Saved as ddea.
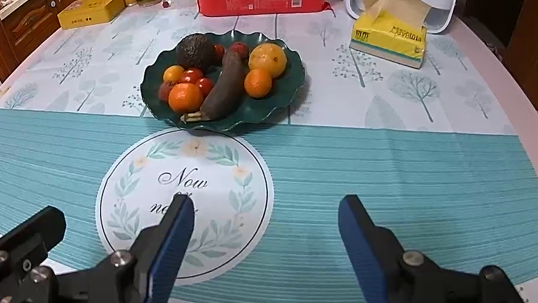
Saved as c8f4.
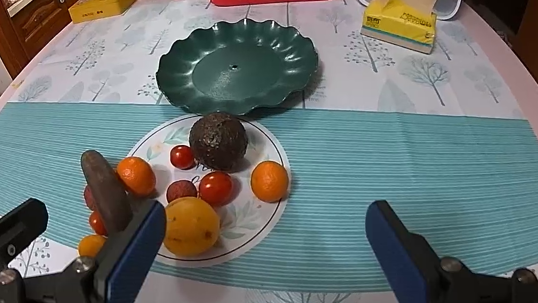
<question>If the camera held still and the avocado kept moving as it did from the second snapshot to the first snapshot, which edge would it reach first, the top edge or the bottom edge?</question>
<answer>The top edge.</answer>
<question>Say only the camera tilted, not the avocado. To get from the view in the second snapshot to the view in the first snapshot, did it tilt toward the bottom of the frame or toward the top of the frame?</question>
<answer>Toward the bottom of the frame.</answer>
